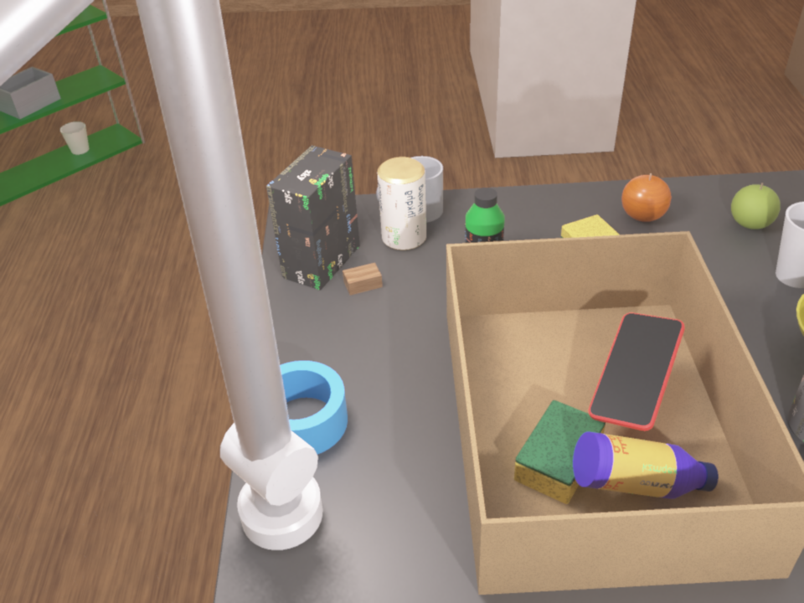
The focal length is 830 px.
range to the box at x=315, y=216	108cm.
the bottle at x=639, y=466 distance from lens	82cm.
sensor-to-pixel x=300, y=353 distance	106cm.
